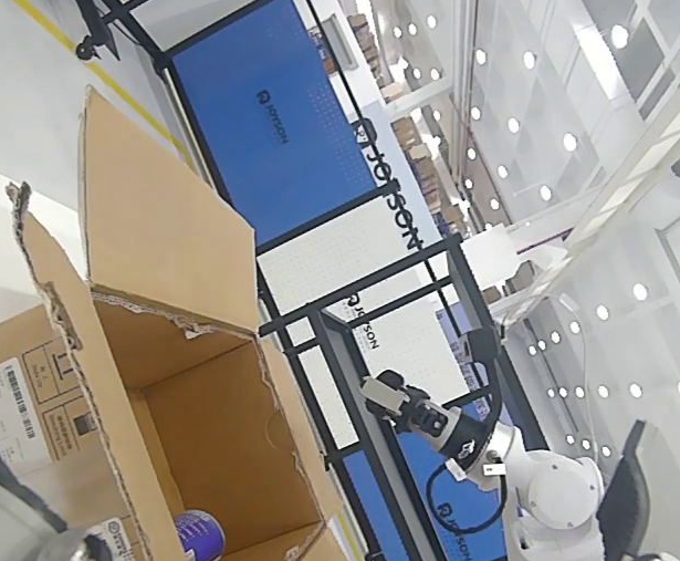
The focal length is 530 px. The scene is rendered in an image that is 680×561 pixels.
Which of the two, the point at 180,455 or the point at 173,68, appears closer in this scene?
the point at 180,455

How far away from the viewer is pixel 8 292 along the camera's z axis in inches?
19.81

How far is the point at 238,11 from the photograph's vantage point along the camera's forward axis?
12.817 feet

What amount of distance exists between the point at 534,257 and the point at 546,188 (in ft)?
2.414

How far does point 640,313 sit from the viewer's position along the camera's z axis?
5601 mm

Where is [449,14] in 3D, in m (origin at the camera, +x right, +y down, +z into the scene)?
(1.086, -2.576, 5.763)

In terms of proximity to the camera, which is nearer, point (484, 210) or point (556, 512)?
point (556, 512)

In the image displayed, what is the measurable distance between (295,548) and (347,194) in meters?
3.207

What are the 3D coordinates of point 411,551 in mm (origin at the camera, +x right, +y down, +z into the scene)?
(155, 583, 1060)

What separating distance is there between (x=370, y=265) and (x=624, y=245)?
143.47 inches

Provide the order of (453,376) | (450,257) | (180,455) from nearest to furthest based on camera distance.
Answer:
(180,455) < (450,257) < (453,376)

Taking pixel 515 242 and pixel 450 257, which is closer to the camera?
pixel 450 257

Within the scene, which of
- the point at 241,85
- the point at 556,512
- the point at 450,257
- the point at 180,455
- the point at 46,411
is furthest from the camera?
the point at 241,85

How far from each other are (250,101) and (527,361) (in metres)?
4.101

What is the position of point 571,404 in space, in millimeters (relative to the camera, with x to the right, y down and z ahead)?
(2687, 1388, 5862)

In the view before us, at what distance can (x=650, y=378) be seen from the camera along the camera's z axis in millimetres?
5561

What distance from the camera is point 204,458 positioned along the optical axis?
594 millimetres

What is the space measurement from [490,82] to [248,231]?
5911 millimetres

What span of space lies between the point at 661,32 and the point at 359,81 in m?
2.637

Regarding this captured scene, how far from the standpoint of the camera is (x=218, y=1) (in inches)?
149.12

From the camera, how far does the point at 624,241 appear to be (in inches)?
224.53

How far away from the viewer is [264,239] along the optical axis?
3622 mm

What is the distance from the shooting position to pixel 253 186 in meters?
3.689
